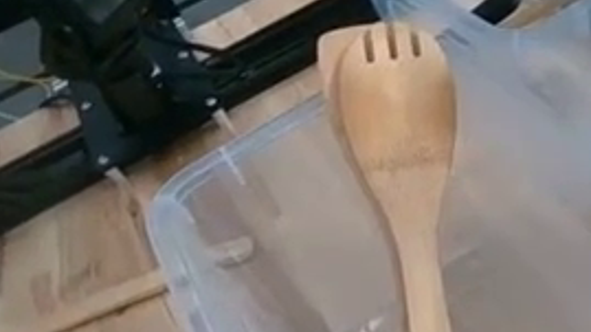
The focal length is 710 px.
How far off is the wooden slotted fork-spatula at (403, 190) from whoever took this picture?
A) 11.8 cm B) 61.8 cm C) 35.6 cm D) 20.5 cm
C) 35.6 cm
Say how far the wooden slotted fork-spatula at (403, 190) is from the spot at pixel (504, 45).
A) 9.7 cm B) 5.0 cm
A) 9.7 cm
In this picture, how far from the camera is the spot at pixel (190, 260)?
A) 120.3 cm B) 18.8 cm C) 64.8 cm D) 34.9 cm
D) 34.9 cm
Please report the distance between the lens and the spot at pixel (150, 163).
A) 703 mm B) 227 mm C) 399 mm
A) 703 mm
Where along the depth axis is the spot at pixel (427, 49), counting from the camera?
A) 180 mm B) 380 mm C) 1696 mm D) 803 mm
B) 380 mm
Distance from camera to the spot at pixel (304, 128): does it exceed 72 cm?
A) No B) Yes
A) No
